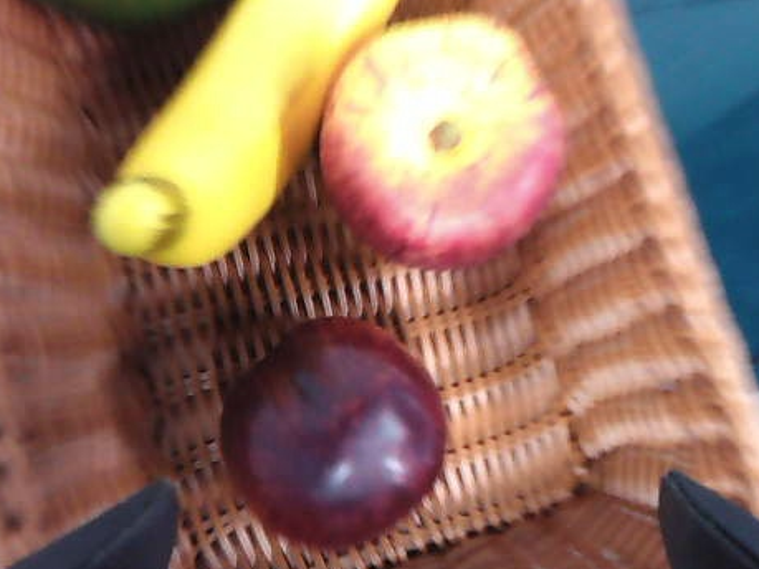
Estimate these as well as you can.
(1) Compute the left/right, up/down and forward/back components of the move to the red apple at <442, 139>, in the hand frame. Write numbers in words.
Solution: zero centimetres to the right, five centimetres up, ten centimetres forward
(2) How far across, left or right, is the yellow banana at <262, 85> from the jaws? Write numbers in words.
Solution: four centimetres to the left
(3) Tell the distance of the fingers tips to the plum at <334, 434>. Write numbers in words.
Solution: six centimetres
(4) Are my fingertips within 6 centimetres of the basket at <30, 250>? Return a boolean.
Solution: false
(5) How much do I need to move up or down, in my own frame, to center the gripper on the yellow banana at <262, 85>? Write numbers in words.
Solution: six centimetres up
